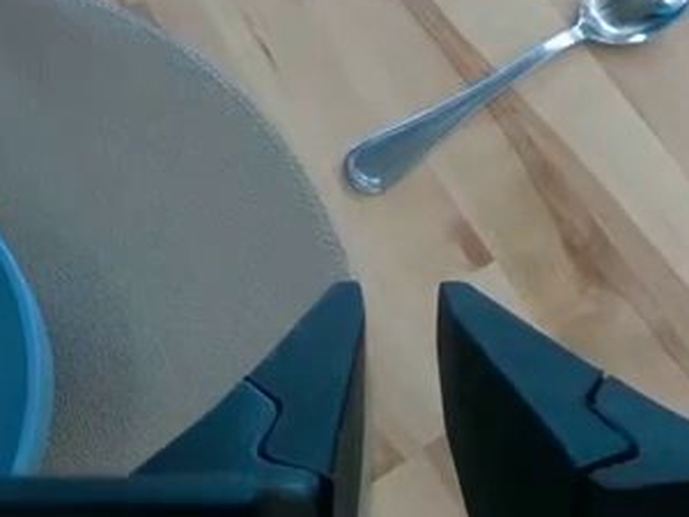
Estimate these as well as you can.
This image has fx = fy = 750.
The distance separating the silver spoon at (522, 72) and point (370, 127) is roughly 0.070 meters.
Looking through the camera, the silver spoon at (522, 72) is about 0.313 meters away.
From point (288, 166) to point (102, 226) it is 0.077 meters.
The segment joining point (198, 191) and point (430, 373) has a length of 0.114 meters.
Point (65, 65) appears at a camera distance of 0.309 meters.
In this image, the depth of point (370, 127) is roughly 0.306 meters.
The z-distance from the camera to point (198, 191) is 0.298 meters.
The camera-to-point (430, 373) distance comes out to 0.284 meters.
